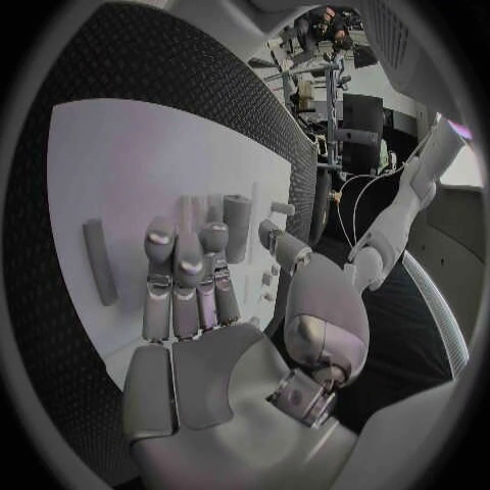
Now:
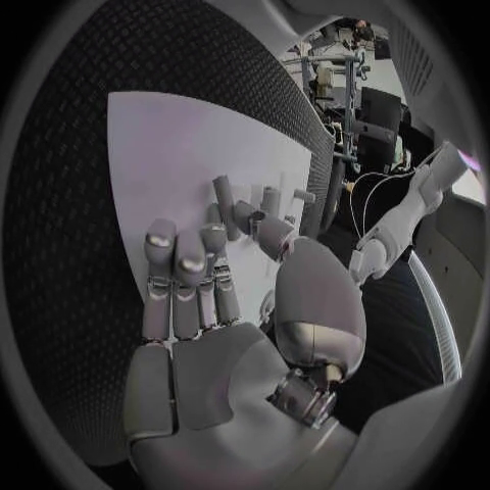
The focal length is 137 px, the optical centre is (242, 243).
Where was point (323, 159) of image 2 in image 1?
[306, 169]
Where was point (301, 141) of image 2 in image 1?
[280, 150]
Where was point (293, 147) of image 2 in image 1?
[269, 156]
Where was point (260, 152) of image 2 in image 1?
[224, 162]
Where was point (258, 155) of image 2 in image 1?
[222, 166]
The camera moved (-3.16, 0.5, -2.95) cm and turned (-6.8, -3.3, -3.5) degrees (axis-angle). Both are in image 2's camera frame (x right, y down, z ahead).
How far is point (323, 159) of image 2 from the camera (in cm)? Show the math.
Same point in image 1: (306, 169)
Lens distortion: too large to triangulate
Depth ≈ 40.9 cm
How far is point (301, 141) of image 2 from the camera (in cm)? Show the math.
Same point in image 1: (280, 150)
Lens distortion: too large to triangulate
Depth ≈ 25.1 cm
